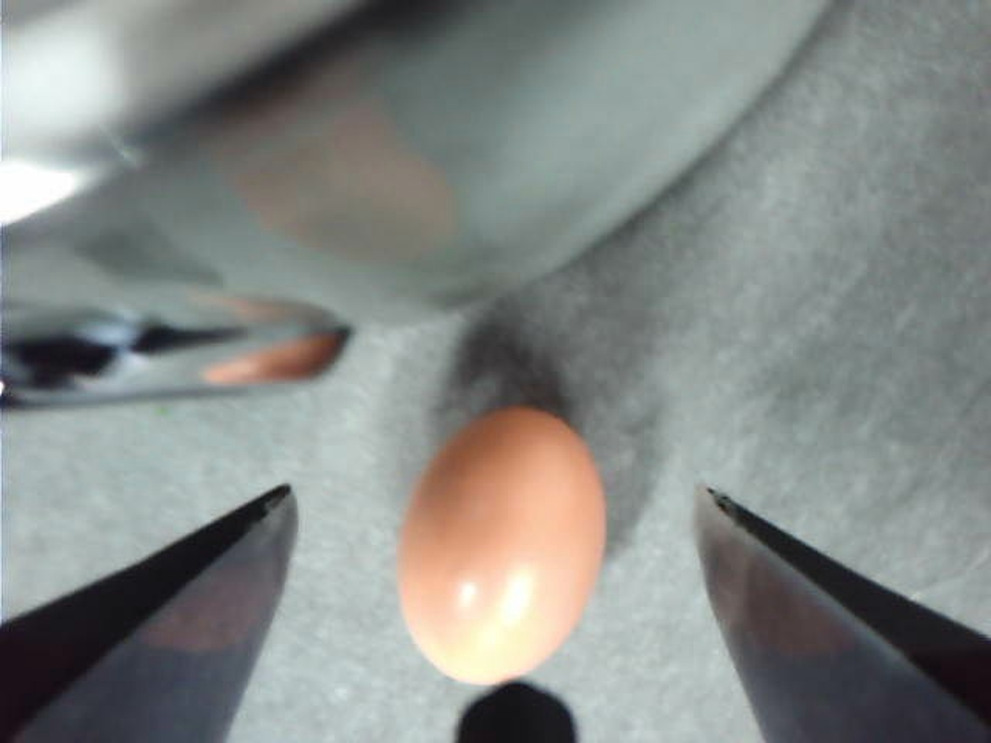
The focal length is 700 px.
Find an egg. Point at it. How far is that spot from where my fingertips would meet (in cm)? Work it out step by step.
Where the fingertips would meet: pixel (507, 504), depth ≈ 13.4 cm
Egg: pixel (504, 542), depth ≈ 13.5 cm
Forward = object depth − fingertip depth = 13.5 − 13.4 = 0.1 cm
Right of the fingertips ≈ -0.1 cm
Down from the fingertips ≈ 0.8 cm
Straight-line distance = √(forward² + right² + down²) = √(0.1² + (-0.1)² + 0.8²) = 0.8 cm
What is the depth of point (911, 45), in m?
0.149
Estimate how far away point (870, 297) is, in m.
0.156
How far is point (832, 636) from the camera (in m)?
0.092
